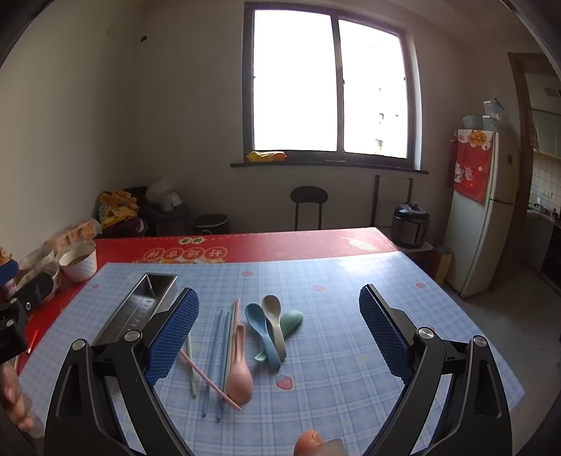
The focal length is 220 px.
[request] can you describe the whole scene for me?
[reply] a gripper with two dark jaws and blue pads is reaching over a table with a blue checked cloth, where spoons, chopsticks and a metal tray are laid out. behind it there's a red cloth, a dark chair and a big bright window in a plain wall. a white fridge stands on the right, next to a doorway into another room.
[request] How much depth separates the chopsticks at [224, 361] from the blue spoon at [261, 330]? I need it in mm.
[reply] By about 59 mm.
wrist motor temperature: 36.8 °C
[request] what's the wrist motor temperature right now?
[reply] the wrist motor is at 36.8 °c.
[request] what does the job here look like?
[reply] probably sorting utensils
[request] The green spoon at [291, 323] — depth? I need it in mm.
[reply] Depth: 364 mm.
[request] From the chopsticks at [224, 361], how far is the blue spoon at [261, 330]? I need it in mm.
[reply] Looks like 88 mm.
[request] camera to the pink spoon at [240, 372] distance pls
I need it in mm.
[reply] Depth: 264 mm.
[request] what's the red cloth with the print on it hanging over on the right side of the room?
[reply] the white fridge
